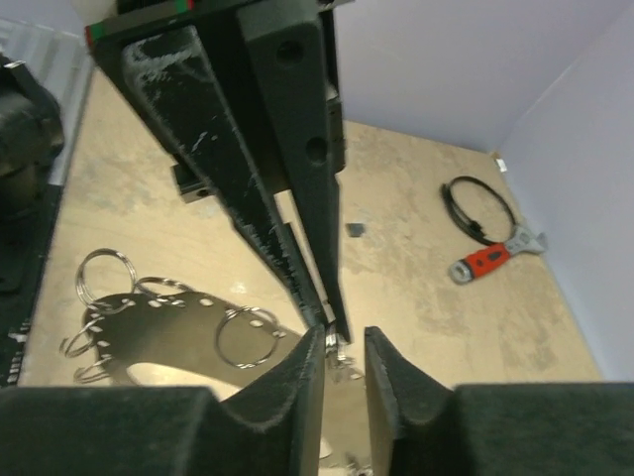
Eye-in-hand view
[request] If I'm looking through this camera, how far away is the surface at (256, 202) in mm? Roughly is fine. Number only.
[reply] 146
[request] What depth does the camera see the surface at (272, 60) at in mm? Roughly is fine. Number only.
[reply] 121
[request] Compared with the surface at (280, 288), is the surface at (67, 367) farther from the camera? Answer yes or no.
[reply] No
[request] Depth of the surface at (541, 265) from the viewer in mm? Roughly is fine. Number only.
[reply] 705
